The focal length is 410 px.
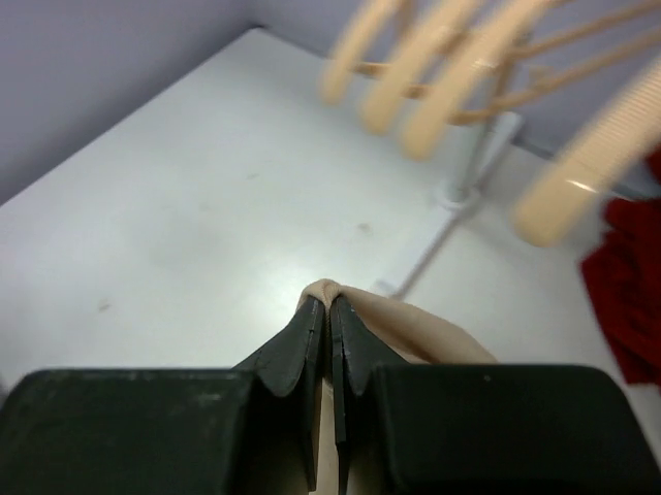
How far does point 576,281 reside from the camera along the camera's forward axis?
1.622 ft

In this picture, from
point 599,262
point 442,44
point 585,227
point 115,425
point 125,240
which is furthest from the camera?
point 125,240

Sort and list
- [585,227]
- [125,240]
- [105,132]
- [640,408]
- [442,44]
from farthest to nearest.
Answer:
[105,132] > [125,240] > [585,227] > [640,408] > [442,44]

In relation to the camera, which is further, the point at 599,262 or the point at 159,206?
the point at 159,206

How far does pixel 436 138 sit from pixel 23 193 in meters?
0.691

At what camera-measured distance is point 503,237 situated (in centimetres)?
53.4

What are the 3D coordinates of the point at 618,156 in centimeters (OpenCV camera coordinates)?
(12.8, -3.9, 17.6)

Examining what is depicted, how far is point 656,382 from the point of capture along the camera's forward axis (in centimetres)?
41.6

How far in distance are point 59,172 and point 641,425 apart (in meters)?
0.855

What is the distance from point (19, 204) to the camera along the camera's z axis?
631mm

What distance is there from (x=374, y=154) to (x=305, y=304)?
20.85 inches

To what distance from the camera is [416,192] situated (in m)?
0.584

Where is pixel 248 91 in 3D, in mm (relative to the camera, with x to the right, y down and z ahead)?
(-141, -279, 730)

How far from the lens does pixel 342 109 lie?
688 mm

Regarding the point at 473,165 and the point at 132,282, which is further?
the point at 132,282

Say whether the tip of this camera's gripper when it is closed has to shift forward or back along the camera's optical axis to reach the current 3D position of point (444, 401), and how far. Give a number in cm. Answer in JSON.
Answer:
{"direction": "back", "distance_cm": 11.7}

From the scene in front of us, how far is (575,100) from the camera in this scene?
21.49 inches

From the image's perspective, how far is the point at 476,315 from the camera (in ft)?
1.580

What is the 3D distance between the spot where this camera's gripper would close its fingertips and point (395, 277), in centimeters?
35.4

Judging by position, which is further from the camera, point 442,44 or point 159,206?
point 159,206

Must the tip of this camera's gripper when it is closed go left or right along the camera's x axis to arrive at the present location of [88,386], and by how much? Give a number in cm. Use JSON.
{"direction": "left", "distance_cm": 2.0}

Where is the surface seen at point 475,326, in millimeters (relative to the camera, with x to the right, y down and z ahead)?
(174, 94, 474)

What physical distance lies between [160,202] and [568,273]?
1.867 feet

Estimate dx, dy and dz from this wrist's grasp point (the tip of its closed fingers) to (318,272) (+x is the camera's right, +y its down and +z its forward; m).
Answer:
(-0.011, 0.014, 0.377)

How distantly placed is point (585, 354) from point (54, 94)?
2.718ft

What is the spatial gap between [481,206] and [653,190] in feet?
0.747

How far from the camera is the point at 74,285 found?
0.545 m
